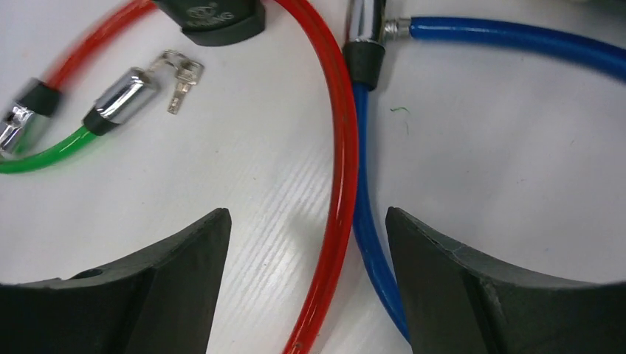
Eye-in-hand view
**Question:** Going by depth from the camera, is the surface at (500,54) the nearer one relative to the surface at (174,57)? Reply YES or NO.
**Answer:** YES.

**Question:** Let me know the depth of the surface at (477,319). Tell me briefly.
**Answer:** Maybe 6.6 cm.

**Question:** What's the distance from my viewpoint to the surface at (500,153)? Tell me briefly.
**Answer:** That's 16.6 cm.

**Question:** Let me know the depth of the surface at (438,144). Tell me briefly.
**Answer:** I'd say 17.5 cm.

